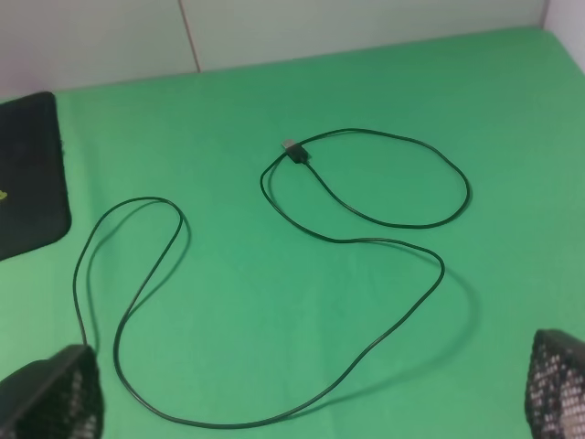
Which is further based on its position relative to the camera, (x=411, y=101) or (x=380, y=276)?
(x=411, y=101)

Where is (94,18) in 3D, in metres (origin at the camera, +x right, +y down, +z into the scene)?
(-0.202, -0.211, 0.575)

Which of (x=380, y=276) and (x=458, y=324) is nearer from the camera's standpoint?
(x=458, y=324)

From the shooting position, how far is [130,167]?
1.786 ft

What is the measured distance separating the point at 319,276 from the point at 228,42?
31.4 cm

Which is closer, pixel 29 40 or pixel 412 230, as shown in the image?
pixel 412 230

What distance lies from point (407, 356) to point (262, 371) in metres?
0.10

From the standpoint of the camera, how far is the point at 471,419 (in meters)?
0.34

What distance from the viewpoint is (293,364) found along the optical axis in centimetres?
38.2

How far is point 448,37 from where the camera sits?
62.9 cm

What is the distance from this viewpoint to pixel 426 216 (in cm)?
45.7

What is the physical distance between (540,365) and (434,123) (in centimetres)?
44.6

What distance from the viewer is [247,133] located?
55.8 centimetres

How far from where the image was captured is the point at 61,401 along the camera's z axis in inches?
3.81

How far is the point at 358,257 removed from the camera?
437 mm

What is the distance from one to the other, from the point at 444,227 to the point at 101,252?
0.29m

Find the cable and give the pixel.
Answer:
(366, 214)

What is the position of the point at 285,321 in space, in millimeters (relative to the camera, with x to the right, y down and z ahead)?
(-4, 72, 406)
